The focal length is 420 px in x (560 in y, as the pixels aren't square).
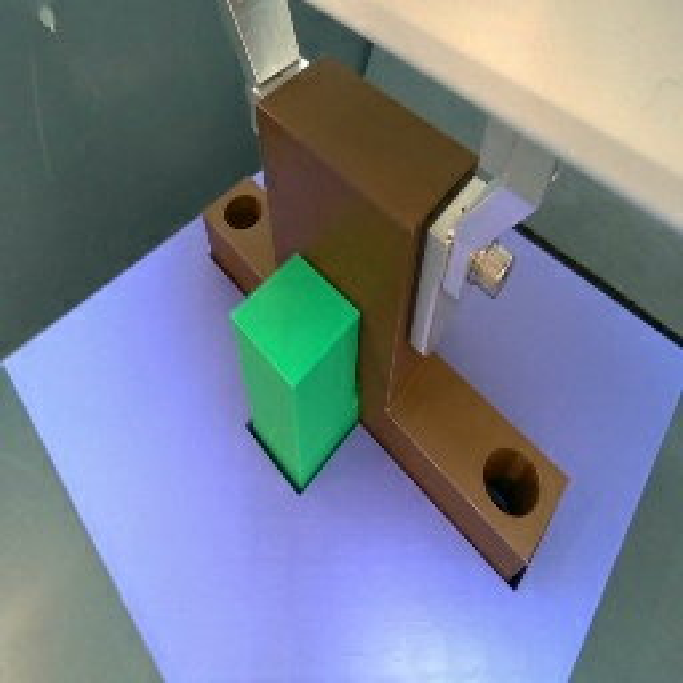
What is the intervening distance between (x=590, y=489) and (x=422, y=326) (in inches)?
3.88

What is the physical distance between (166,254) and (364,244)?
0.472 feet

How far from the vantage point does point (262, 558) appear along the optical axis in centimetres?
15.0

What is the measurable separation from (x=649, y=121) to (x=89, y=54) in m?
0.279

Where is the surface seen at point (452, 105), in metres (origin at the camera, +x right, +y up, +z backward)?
(0.097, 0.145, -0.339)

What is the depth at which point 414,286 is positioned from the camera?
0.391ft

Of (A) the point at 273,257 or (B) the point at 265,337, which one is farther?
(A) the point at 273,257

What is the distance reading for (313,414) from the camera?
14.2 centimetres

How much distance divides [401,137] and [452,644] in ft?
0.404

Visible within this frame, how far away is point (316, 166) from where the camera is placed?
0.117 metres

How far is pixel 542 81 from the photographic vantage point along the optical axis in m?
0.066

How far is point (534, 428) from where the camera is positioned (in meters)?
0.178

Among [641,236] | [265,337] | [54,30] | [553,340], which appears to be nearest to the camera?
[265,337]

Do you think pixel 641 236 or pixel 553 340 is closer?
pixel 553 340

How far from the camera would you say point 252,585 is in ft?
0.478

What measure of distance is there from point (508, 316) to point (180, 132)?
23.4 cm

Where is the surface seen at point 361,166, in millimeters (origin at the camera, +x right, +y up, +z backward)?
(7, 35, -111)

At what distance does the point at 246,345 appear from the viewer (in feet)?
0.444

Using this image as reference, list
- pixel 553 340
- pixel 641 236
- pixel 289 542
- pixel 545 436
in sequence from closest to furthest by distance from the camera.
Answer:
pixel 289 542
pixel 545 436
pixel 553 340
pixel 641 236

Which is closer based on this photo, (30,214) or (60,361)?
(60,361)

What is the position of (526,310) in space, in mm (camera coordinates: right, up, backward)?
(97, 11, -209)

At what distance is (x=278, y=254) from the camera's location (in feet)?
0.529
